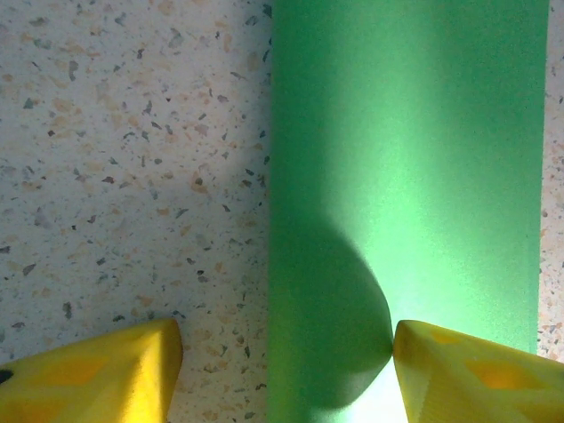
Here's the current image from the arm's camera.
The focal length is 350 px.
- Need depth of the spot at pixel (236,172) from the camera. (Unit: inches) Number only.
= 3.8
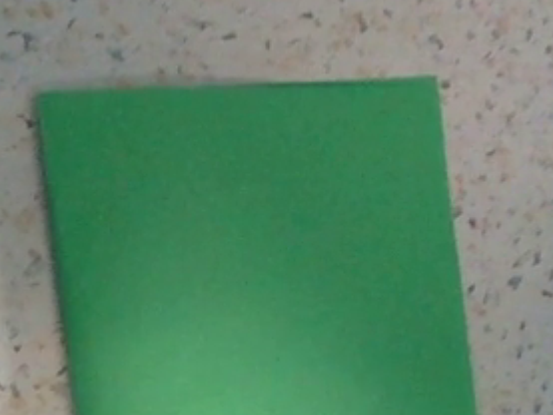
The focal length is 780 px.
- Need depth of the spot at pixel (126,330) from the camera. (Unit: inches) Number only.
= 6.1
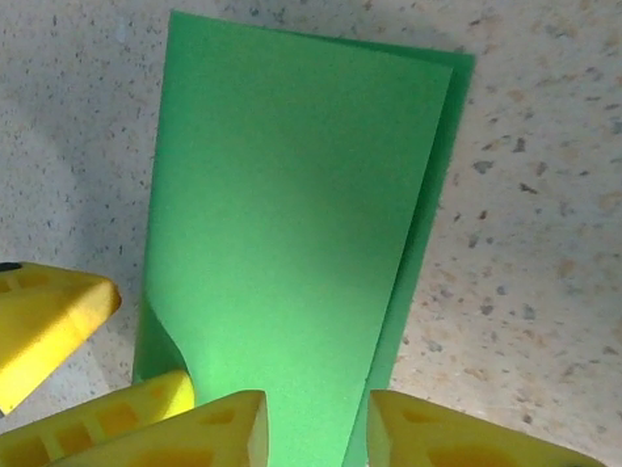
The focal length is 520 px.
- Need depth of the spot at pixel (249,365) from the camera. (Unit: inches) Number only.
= 6.4
